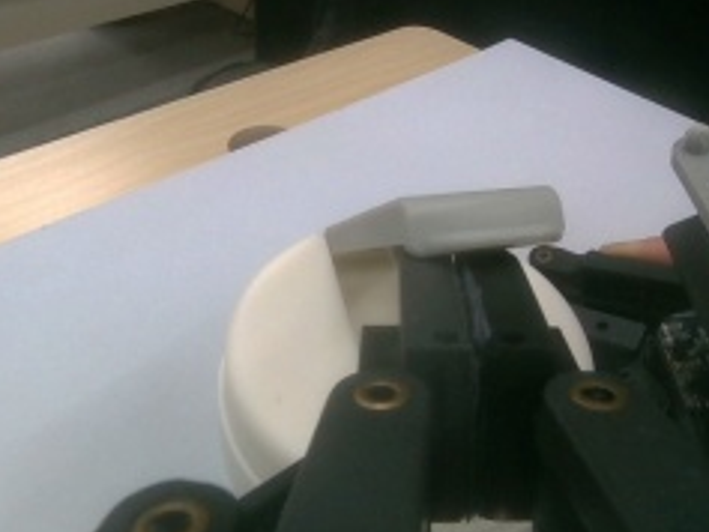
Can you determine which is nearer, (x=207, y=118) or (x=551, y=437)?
(x=551, y=437)

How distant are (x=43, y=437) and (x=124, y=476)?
0.117 ft

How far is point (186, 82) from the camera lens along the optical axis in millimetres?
1838

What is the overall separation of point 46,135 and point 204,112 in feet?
4.34

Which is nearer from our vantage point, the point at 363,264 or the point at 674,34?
the point at 363,264

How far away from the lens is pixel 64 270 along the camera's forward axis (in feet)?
1.01

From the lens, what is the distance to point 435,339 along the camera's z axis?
82 mm

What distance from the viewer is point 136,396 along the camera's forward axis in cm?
26.2

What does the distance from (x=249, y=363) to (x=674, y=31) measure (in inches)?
27.93

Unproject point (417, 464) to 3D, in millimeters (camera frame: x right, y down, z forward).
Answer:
(6, 19, 62)

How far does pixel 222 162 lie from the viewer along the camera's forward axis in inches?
15.01

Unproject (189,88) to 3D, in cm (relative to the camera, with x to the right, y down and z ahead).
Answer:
(-45.5, -49.5, 181.7)

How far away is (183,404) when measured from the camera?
0.853 ft

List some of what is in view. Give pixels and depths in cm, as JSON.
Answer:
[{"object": "cream lid", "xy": [285, 327], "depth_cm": 12.7}]

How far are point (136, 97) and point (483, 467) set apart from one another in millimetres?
1850

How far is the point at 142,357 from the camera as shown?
0.904 feet

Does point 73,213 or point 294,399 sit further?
point 73,213

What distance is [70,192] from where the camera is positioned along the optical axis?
385mm
